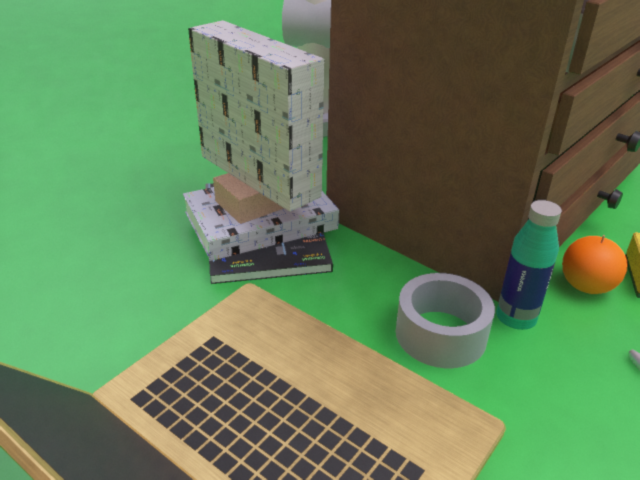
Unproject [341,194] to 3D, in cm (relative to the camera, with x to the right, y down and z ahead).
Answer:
(3.0, -6.3, 83.5)

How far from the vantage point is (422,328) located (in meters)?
0.625

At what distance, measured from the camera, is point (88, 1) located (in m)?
1.813

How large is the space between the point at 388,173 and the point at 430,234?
0.092m

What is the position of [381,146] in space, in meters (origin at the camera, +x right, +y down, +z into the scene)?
(0.076, -0.115, 0.749)

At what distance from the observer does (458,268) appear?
75.1cm

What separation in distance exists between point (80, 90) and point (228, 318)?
2.605 feet

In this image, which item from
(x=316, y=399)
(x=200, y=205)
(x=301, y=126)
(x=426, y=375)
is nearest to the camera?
(x=316, y=399)

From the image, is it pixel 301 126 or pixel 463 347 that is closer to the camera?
pixel 463 347

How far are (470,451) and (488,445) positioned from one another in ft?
0.062

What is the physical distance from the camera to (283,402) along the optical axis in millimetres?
587

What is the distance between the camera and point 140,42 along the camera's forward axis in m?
1.508

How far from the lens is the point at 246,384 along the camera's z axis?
0.606 m

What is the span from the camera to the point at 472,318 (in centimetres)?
68.6

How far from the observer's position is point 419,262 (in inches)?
31.15

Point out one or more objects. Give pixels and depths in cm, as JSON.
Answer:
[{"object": "bottle", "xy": [530, 267], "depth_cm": 64.3}]

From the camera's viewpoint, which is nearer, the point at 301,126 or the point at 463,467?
the point at 463,467

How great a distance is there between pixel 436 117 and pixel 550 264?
0.201 metres
